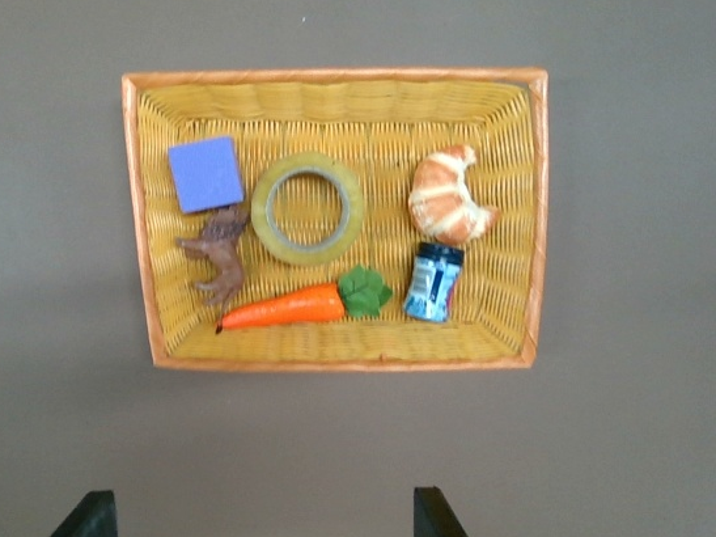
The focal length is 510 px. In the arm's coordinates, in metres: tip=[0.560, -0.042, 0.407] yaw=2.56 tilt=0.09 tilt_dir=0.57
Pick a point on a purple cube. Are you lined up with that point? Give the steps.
Purple cube: at (206, 166)
Where the gripper would land: (299, 297)
Offset right in the image ~ -0.084 m
Offset up in the image ~ 0.131 m
Image right, in the arm's axes = (cos(yaw), sin(yaw)) = (cos(2.56), sin(2.56)) = (-0.836, 0.549)
Image up, in the arm's axes = (-sin(yaw), cos(yaw)) = (-0.549, -0.836)
Move = offset right * image right + offset up * image up = -0.084 * (-0.836, 0.549) + 0.131 * (-0.549, -0.836) = (-0.002, -0.156) m
Target = tip + move = (0.560, -0.042) + (-0.002, -0.156) = (0.558, -0.198) m
Length of the move = sqrt((-0.002)**2 + (-0.156)**2) = 0.156 m
Lined up (within 0.02 m)? 0.156 >= 0.02, so no
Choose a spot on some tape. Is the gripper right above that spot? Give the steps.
Tape: at (321, 165)
Where the gripper would land: (299, 297)
Offset right in the image ~ 0.023 m
Offset up in the image ~ 0.134 m
Image right, in the arm's axes = (cos(yaw), sin(yaw)) = (cos(2.56), sin(2.56)) = (-0.836, 0.549)
Image up, in the arm's axes = (-sin(yaw), cos(yaw)) = (-0.549, -0.836)
Move = offset right * image right + offset up * image up = 0.023 * (-0.836, 0.549) + 0.134 * (-0.549, -0.836) = (-0.093, -0.099) m
Target = tip + move = (0.560, -0.042) + (-0.093, -0.099) = (0.467, -0.141) m
Length of the move = sqrt((-0.093)**2 + (-0.099)**2) = 0.136 m
Lined up (within 0.02 m)? 0.136 >= 0.02, so no
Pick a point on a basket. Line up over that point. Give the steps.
Basket: at (377, 119)
Where the gripper would land: (299, 297)
Offset right in the image ~ 0.081 m
Offset up in the image ~ 0.180 m
Image right, in the arm's axes = (cos(yaw), sin(yaw)) = (cos(2.56), sin(2.56)) = (-0.836, 0.549)
Image up, in the arm's axes = (-sin(yaw), cos(yaw)) = (-0.549, -0.836)
Move = offset right * image right + offset up * image up = 0.081 * (-0.836, 0.549) + 0.180 * (-0.549, -0.836) = (-0.167, -0.106) m
Target = tip + move = (0.560, -0.042) + (-0.167, -0.106) = (0.393, -0.148) m
Length of the move = sqrt((-0.167)**2 + (-0.106)**2) = 0.198 m
Lined up already (within 0.02 m)? 0.198 >= 0.02, so no
